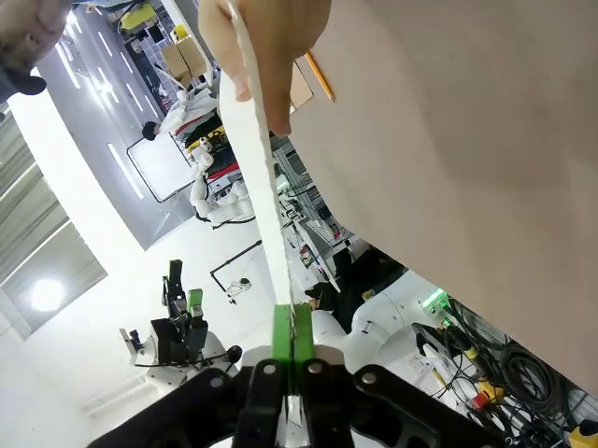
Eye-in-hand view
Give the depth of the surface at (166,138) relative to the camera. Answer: The camera is 4.60 m from the surface at (166,138).
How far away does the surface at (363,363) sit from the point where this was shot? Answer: The camera is 0.77 m from the surface at (363,363).
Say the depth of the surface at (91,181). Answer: It's roughly 3.85 m from the lens.
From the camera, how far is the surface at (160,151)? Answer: Its depth is about 4.67 m.
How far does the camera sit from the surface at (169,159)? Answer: The camera is 4.73 m from the surface at (169,159).
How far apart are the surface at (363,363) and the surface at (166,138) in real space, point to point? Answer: About 4.69 m.
